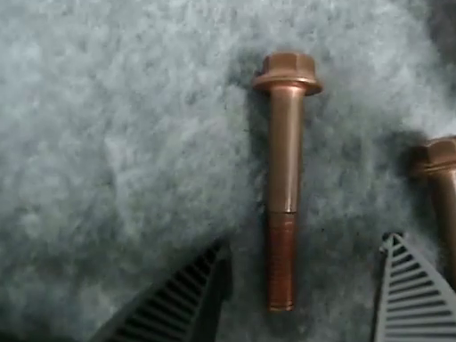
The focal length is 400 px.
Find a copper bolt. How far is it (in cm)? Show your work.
Pixel: (284, 190)
Edges: (287, 52), (287, 310)
Size in the image = 310 − 52 = 258 px
Physical size ≈ 8.1 cm
Depth = focal length × physical size ÷ size in the image = 400 × 8.1 ÷ 258 = 12.6 cm
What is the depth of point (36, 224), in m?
0.121
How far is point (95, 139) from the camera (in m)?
0.126
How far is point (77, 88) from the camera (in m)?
0.127
